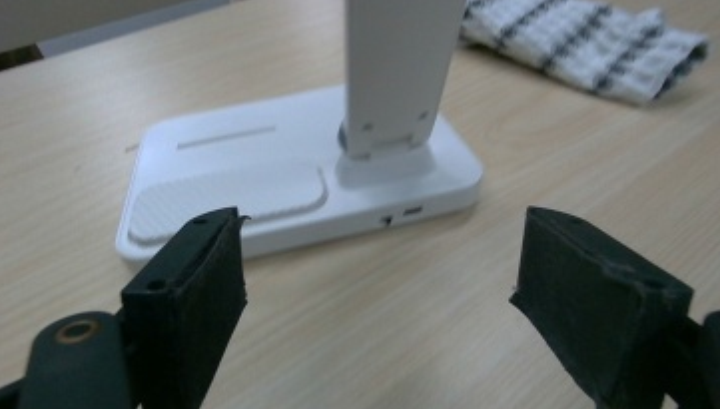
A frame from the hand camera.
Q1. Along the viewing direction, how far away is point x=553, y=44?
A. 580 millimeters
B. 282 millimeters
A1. B

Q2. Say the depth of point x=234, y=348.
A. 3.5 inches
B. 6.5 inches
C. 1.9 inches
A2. B

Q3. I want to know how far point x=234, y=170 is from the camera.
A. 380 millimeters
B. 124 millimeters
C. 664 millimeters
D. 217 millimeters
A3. D

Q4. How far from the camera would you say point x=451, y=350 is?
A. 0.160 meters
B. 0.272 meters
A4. A

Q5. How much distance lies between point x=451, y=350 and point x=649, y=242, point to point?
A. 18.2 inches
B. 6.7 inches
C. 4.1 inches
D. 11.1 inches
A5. C

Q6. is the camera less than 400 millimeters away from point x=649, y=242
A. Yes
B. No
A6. A

